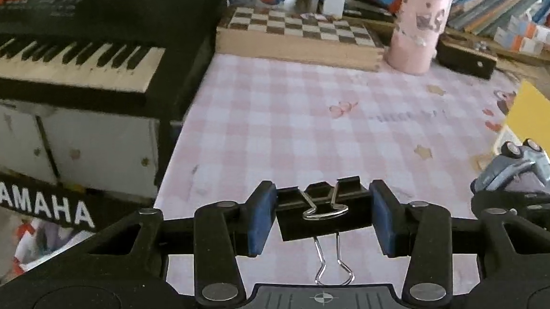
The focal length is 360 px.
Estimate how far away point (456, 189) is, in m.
0.38
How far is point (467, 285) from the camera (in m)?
0.27
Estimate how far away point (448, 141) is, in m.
0.47
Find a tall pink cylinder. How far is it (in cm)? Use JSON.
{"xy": [425, 8], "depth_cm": 58.4}
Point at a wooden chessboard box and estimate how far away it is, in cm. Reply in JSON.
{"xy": [248, 31], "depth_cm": 56.1}
